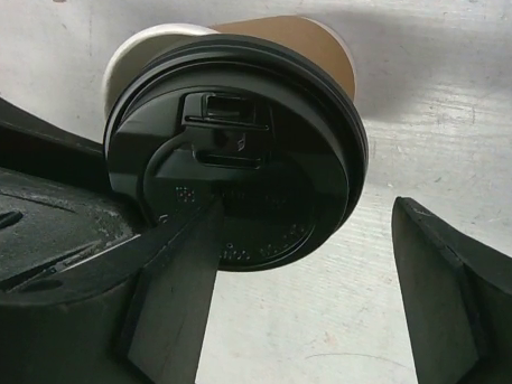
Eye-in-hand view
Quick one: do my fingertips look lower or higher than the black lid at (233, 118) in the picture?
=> lower
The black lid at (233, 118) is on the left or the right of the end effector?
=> left
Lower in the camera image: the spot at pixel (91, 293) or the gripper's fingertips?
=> the spot at pixel (91, 293)
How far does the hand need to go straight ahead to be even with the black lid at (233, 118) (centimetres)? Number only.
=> 0.6
